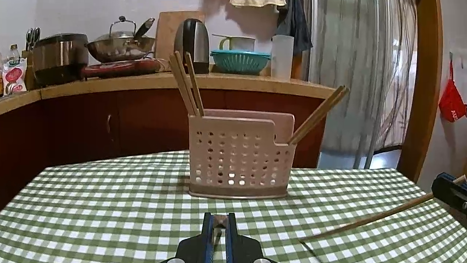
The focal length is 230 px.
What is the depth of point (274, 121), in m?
0.41
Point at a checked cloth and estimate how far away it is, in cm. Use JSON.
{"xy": [81, 223], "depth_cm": 30.9}
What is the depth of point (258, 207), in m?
0.39
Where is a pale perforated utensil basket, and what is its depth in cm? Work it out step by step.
Pixel: (241, 155)
Edges: (189, 153), (294, 153)
Span in pixels = 294 - 189 = 105 px
Real span ≈ 17.9 cm
Distance from the camera = focal length · real span / span in pixels = 230 · 17.9 / 105 = 39.2 cm
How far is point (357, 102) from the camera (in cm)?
153.5
